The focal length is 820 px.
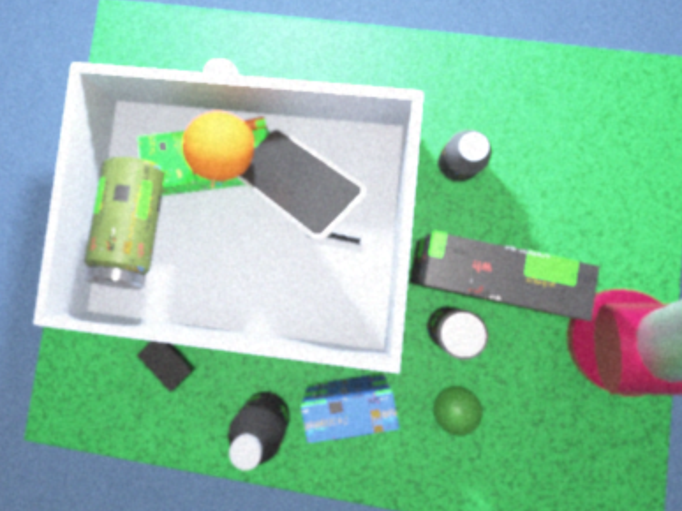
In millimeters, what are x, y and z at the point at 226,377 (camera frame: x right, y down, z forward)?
(-147, 155, 1067)

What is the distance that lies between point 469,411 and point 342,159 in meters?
0.338

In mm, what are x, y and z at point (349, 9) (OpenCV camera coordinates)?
(23, -563, 1866)

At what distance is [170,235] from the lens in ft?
3.506

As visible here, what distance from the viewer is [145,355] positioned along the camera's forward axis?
1035 millimetres

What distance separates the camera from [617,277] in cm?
107.0

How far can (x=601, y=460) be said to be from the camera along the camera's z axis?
1064 mm

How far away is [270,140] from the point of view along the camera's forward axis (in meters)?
0.966

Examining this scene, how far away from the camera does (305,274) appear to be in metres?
1.067

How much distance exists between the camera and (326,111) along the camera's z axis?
40.21 inches

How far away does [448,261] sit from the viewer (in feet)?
2.831

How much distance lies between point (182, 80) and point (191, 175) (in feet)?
0.393

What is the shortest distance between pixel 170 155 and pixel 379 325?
336 millimetres
